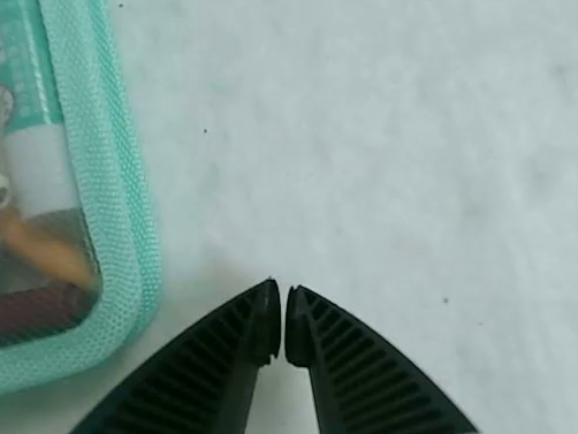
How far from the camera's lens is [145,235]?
150 millimetres

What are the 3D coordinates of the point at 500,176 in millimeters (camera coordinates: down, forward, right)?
(-13, 164, 68)

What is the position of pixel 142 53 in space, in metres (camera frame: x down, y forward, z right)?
(-0.052, 0.171, -0.046)

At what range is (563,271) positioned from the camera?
15.9cm

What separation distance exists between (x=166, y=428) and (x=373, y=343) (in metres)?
0.05

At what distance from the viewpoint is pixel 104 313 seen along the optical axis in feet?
0.45

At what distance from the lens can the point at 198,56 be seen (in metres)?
0.17

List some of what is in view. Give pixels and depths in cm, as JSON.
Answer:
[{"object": "pouch", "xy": [114, 192], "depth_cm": 13.7}]

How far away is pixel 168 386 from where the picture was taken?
0.10m

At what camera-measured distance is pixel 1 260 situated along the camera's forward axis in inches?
5.71

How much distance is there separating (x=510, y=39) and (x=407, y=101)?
0.04m

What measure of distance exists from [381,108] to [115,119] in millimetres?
80

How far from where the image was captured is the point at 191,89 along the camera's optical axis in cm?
17.0

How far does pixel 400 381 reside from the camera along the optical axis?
98 mm

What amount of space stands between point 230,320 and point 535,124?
117 mm
